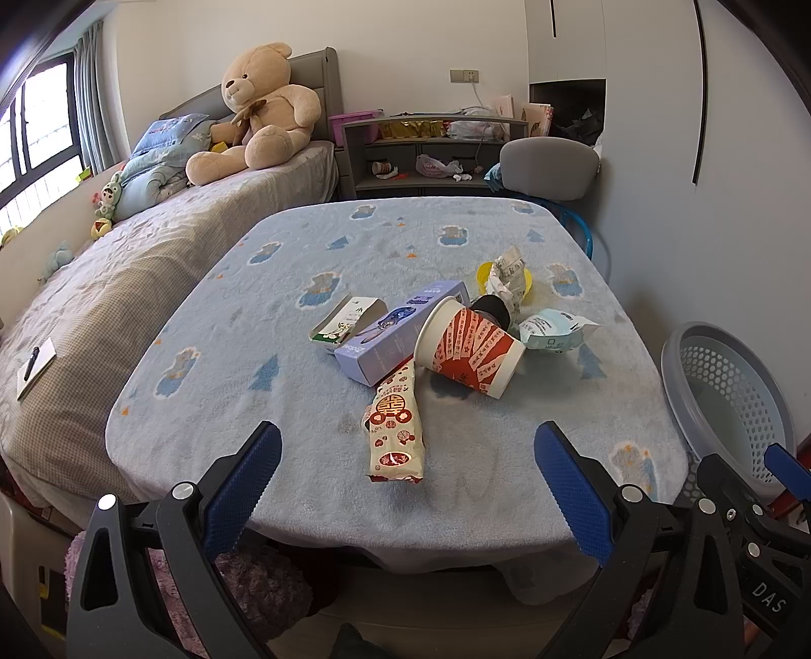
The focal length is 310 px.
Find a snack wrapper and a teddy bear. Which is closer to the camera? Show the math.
Snack wrapper: at (395, 431), depth ≈ 20.6 cm
Teddy bear: at (258, 111), depth ≈ 113.0 cm
Compare the depths: 20.6 < 113.0
Answer: snack wrapper
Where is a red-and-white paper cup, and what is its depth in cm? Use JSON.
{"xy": [468, 349], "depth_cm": 24.4}
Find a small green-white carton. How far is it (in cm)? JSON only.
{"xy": [344, 322], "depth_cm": 31.5}
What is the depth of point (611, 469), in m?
0.204
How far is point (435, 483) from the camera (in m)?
0.218
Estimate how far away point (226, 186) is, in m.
0.852
